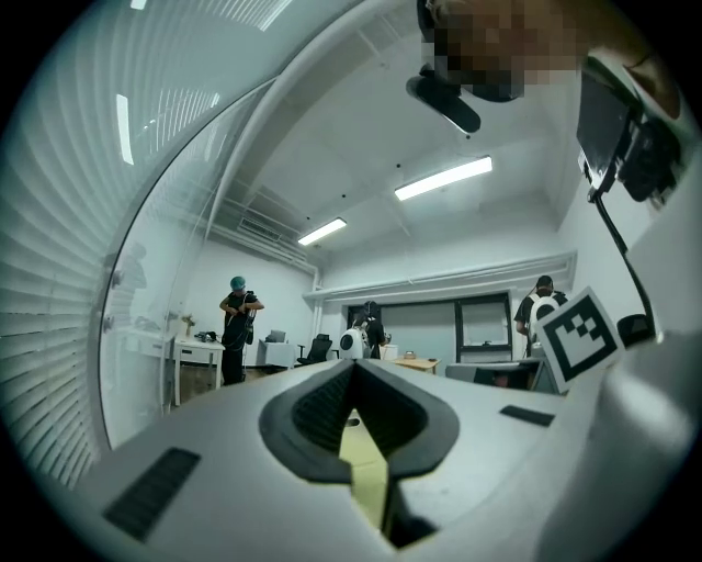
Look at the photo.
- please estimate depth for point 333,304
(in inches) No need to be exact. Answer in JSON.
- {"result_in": 156}
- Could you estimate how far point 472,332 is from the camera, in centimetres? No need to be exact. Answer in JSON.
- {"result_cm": 232}
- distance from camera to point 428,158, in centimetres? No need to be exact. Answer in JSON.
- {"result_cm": 181}
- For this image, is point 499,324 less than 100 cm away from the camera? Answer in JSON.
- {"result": false}
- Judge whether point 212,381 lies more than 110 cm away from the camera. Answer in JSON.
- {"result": true}
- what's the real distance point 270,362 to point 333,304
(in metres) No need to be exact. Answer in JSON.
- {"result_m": 1.90}
